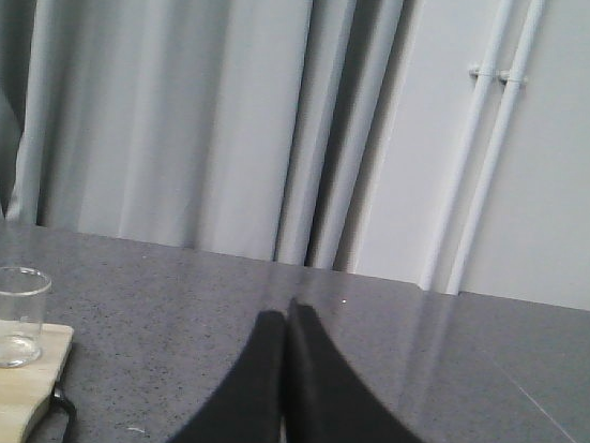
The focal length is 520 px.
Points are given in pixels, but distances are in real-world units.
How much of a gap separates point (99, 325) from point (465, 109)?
1.955ft

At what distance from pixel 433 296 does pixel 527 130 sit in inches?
11.67

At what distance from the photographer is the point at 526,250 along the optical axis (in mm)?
877

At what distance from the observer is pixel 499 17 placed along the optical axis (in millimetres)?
756

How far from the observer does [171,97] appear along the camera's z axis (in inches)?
28.81

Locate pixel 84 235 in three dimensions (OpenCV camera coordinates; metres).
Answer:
(-0.300, 0.020, 0.748)

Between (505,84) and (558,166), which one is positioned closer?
(505,84)

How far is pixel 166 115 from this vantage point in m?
0.736

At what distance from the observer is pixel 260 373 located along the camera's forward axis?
86mm

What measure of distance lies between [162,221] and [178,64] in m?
0.228

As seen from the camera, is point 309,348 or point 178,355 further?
point 178,355

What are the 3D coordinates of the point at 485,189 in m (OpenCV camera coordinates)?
(0.297, -0.050, 0.821)

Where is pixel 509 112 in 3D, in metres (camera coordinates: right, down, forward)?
(0.322, -0.165, 0.792)

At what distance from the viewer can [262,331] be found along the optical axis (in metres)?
0.101

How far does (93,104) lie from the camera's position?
29.21 inches

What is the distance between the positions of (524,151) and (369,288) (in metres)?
0.325

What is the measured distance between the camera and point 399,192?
0.823 meters

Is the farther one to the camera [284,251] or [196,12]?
[284,251]

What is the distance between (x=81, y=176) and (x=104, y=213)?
63 mm

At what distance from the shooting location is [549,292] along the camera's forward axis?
903 millimetres

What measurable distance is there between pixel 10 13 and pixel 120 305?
41.4 cm

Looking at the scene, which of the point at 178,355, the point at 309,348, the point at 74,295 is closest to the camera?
the point at 309,348

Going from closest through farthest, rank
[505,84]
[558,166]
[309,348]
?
1. [309,348]
2. [505,84]
3. [558,166]
